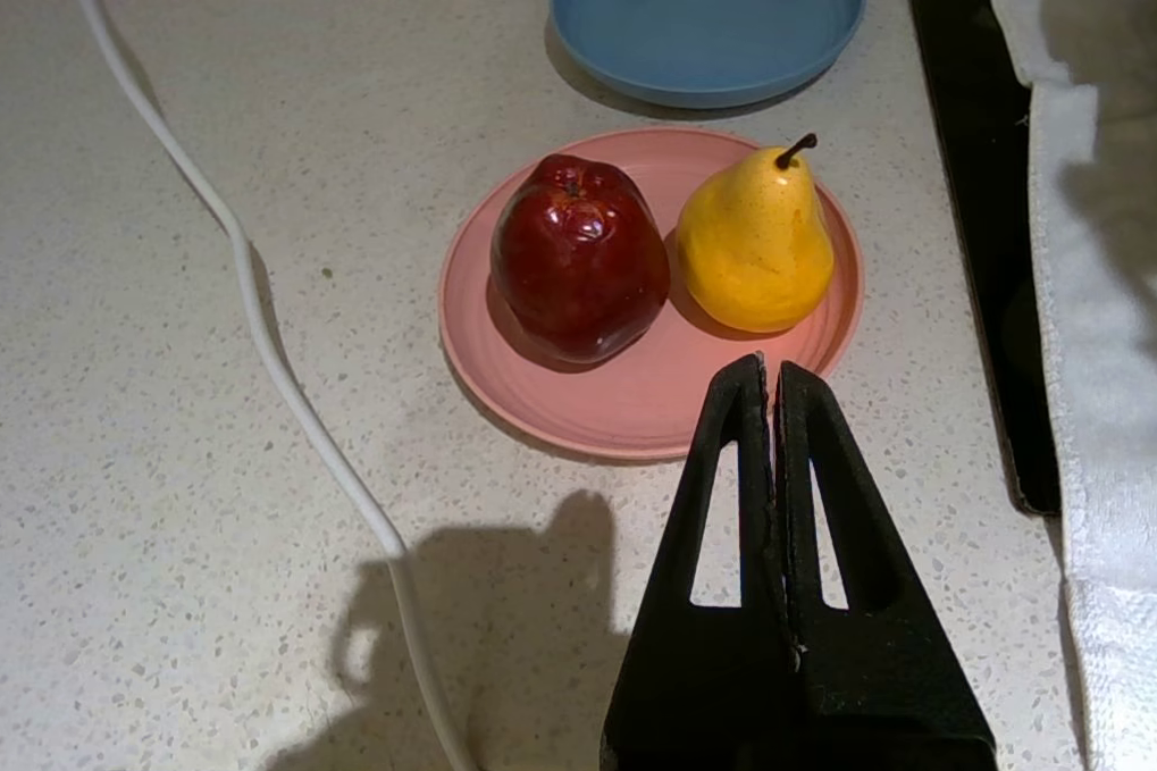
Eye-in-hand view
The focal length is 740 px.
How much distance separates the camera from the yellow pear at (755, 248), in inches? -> 12.4 in
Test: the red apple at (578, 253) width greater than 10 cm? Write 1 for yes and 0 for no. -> 0
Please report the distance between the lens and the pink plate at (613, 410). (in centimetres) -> 33.0 cm
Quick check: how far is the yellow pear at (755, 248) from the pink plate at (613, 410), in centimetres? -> 9.4 cm
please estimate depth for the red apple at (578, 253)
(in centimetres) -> 28.1 cm
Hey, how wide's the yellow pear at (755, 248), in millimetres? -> 66 mm
